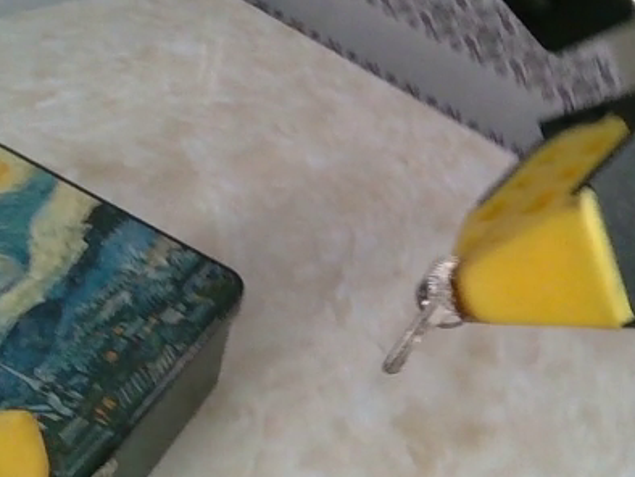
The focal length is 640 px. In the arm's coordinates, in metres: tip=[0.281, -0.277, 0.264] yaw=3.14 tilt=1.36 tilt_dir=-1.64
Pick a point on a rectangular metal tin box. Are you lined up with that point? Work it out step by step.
Rectangular metal tin box: at (23, 294)
Going straight down, the gripper lands: below the picture
Offset right in the picture: about -0.110 m
Offset up in the picture: about 0.149 m
Picture right, in the arm's axes = (cos(yaw), sin(yaw)) = (cos(3.14), sin(3.14)) = (-1.000, 0.002)
Picture up, in the arm's axes = (-sin(yaw), cos(yaw)) = (-0.002, -1.000)
Move = offset right * picture right + offset up * picture up = -0.110 * (-1.000, 0.002) + 0.149 * (-0.002, -1.000) = (0.110, -0.149) m
Target = tip + move = (0.281, -0.277) + (0.110, -0.149) = (0.391, -0.426) m
Length of the move = sqrt(0.110^2 + (-0.149)^2) = 0.185 m
Lined up (within 0.02 m)? 0.185 >= 0.02, so no
